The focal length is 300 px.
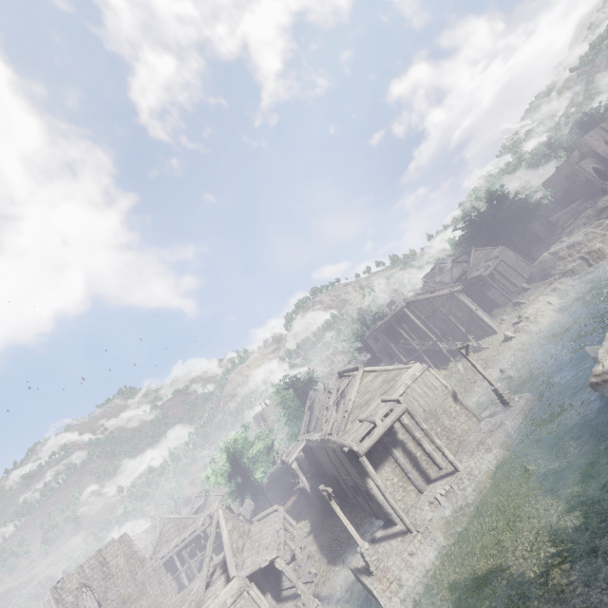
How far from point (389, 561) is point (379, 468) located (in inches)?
191

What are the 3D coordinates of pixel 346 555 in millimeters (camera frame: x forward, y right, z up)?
(21438, 2981, -17719)

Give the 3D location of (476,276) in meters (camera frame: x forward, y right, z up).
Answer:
(41.22, 23.38, 3.67)

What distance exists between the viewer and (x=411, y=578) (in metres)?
15.3

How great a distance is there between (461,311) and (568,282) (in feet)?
38.0

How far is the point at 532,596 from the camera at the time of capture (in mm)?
10992

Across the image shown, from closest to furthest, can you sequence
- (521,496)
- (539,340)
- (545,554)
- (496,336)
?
(545,554) → (521,496) → (539,340) → (496,336)

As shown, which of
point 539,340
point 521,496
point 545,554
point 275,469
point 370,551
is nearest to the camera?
point 545,554

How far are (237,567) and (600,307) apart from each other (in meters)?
33.6

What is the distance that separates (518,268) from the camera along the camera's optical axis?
44375 millimetres

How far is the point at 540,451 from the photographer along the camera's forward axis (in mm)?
16875

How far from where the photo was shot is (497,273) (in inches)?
1719

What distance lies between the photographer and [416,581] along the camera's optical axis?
15219mm

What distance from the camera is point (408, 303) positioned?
39.1 m

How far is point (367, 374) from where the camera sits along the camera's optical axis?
74.3ft

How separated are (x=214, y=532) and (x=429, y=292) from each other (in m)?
35.9

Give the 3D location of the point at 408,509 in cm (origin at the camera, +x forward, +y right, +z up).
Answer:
(1912, 654, -1294)

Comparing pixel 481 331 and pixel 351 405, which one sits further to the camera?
pixel 481 331

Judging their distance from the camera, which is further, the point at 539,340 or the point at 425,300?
the point at 425,300

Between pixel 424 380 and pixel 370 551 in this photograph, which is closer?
pixel 370 551

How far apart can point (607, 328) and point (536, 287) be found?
17.2 m

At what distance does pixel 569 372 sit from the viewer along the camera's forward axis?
20984 mm

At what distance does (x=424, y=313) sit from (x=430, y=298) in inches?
83.1
